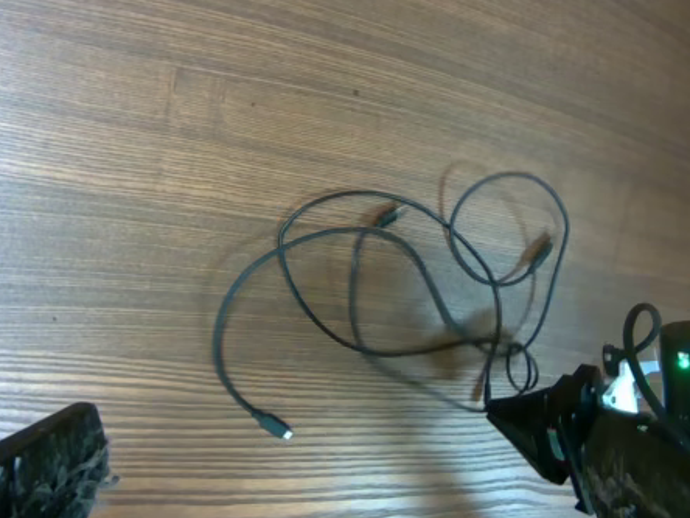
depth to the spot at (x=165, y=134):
37.6 cm.
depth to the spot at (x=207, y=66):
38.2 cm.
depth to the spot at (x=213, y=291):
40.0 cm.
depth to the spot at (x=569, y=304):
53.2 cm.
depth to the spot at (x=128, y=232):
37.4 cm.
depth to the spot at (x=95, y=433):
9.4 cm.
